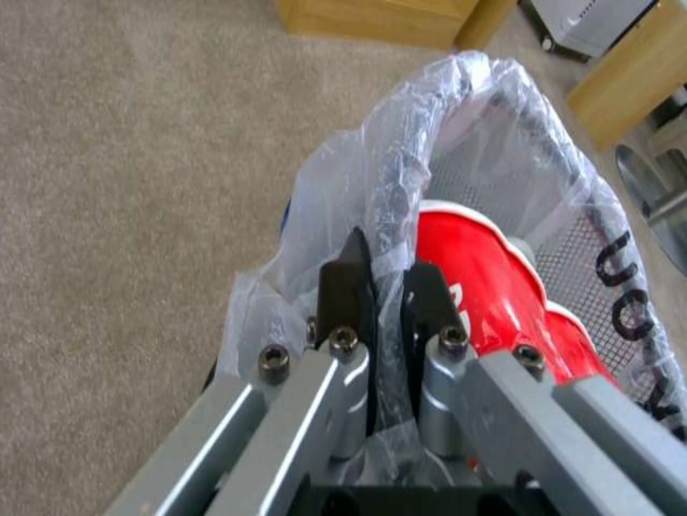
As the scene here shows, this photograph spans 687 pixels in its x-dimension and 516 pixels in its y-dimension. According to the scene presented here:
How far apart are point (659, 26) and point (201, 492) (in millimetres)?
1718

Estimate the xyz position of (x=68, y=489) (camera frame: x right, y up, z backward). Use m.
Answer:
(-0.249, -0.156, -0.313)

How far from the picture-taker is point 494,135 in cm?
19.1

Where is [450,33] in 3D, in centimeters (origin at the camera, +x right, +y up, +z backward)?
(29.9, 47.6, -98.3)

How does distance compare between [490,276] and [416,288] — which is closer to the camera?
[416,288]

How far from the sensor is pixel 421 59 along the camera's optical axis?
3.034ft

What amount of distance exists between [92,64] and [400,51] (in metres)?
0.665

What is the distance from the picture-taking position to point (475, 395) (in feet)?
0.277

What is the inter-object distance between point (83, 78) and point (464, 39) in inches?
38.29

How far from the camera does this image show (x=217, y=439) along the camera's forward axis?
0.237ft

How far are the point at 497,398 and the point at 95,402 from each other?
1.294 feet

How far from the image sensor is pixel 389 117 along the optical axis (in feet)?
0.461

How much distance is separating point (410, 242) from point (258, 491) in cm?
8.1

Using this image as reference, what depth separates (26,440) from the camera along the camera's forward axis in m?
0.311

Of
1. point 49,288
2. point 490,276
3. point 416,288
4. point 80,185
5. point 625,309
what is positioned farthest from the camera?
point 80,185

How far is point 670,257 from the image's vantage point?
1310mm

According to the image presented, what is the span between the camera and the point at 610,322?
0.704ft

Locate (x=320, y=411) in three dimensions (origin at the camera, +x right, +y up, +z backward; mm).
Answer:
(-5, -25, -77)

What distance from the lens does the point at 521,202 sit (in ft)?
0.700

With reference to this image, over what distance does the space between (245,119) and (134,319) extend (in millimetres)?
290

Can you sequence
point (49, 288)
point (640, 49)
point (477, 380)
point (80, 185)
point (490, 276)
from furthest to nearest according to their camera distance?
1. point (640, 49)
2. point (80, 185)
3. point (49, 288)
4. point (490, 276)
5. point (477, 380)

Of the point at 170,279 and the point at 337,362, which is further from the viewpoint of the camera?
the point at 170,279
